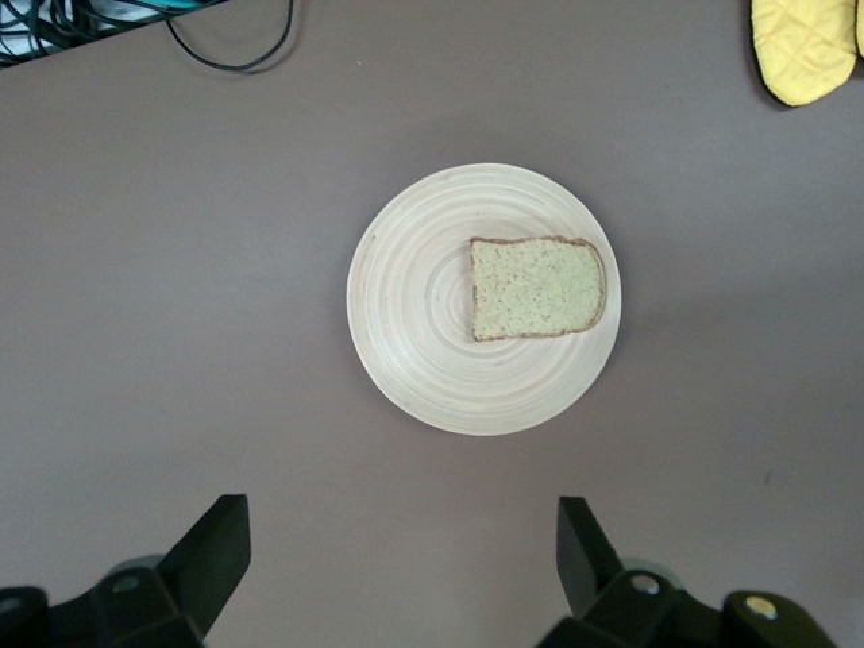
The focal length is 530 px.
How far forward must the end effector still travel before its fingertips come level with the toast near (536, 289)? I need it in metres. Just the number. 0.412
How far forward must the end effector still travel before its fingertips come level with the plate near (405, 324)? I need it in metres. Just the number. 0.441
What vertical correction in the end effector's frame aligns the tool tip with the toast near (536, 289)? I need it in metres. 0.070 up
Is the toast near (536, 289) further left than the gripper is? No.
